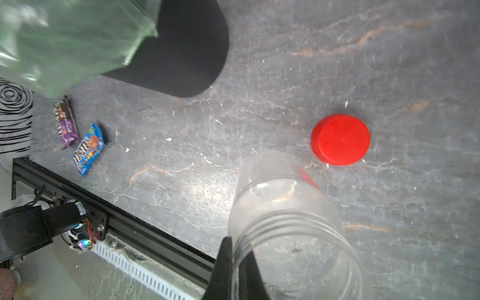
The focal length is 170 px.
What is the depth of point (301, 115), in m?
0.270
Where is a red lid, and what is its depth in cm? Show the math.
Pixel: (341, 140)
Endpoints: (340, 114), (340, 165)
Size in pixels = 165 - 114 = 51 px
Actual size ~ 6.6 cm
Depth = focal length * actual size / size in pixels = 170 * 6.6 / 51 = 22.0 cm
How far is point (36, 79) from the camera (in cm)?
12.4
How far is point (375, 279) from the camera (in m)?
0.254
